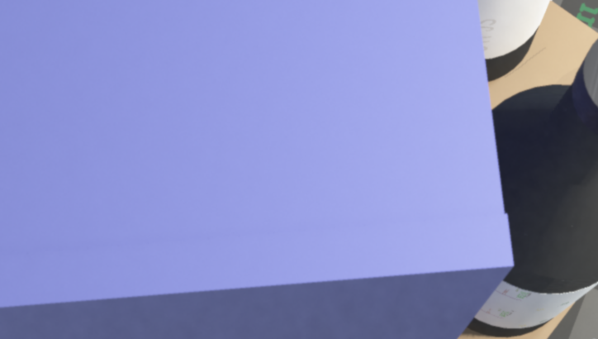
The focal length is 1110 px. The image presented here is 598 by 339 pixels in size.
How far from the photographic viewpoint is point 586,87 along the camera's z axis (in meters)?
0.307

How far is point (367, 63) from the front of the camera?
0.821 feet

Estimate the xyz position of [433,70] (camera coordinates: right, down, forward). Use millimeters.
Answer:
(30, -22, 249)

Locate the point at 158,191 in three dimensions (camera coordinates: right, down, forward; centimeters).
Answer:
(-3.1, 0.5, 24.5)

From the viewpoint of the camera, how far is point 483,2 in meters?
0.517

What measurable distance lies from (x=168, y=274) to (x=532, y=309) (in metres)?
0.282

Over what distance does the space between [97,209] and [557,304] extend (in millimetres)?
283

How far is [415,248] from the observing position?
0.781ft

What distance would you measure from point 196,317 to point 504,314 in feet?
0.871

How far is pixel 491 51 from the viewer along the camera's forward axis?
1.893 ft

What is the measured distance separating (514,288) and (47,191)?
0.250 metres

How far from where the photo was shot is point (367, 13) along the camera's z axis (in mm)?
253

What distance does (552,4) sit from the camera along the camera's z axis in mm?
636

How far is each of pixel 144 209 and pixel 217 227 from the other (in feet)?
0.055

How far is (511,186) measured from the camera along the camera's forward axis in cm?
38.9

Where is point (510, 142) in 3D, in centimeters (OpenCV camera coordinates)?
(7.4, -0.9, 39.1)

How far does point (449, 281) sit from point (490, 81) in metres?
0.389

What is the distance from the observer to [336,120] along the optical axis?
247 millimetres
